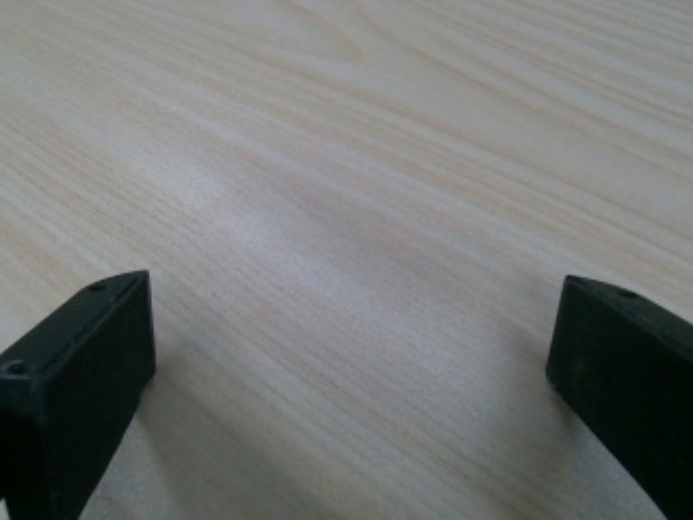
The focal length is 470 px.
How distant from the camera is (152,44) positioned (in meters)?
0.15

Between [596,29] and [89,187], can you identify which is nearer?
[89,187]

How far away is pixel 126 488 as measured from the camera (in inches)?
3.42

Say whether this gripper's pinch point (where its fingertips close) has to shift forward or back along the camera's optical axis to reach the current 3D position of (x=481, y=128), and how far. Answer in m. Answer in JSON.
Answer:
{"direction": "forward", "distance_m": 0.025}

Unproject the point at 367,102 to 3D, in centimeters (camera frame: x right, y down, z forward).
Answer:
(0.6, -4.6, 14.0)

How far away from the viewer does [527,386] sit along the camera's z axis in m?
0.10

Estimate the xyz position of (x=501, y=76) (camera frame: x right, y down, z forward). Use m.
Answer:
(0.047, -0.056, 0.149)

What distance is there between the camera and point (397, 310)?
0.11 m

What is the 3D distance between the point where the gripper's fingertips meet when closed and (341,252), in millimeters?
9

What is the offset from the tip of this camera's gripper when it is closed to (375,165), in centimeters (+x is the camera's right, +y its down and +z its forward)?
(0.9, -3.2, 1.6)

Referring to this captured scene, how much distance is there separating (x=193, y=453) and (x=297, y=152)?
80 mm

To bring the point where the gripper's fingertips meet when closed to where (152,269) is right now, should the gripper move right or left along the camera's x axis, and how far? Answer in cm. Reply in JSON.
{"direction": "left", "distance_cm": 4.5}

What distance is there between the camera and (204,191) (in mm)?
120

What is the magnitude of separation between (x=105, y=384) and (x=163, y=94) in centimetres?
9.9

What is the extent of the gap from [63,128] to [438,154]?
106mm

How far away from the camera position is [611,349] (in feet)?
0.25

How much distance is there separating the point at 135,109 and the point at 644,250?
14.1 centimetres

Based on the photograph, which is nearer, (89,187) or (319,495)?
(319,495)

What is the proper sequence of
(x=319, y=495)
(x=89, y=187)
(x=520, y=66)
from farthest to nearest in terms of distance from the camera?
(x=520, y=66) > (x=89, y=187) > (x=319, y=495)

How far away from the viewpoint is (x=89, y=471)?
2.48 inches

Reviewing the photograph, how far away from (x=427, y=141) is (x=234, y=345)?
0.253 feet

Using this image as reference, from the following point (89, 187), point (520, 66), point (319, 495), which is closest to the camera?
point (319, 495)

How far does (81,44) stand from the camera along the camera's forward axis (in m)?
0.14

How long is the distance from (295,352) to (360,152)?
0.06m

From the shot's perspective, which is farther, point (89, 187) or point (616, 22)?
point (616, 22)

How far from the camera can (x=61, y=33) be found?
145 millimetres

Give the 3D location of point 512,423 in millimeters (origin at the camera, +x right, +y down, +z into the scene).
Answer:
(34, 33, 99)
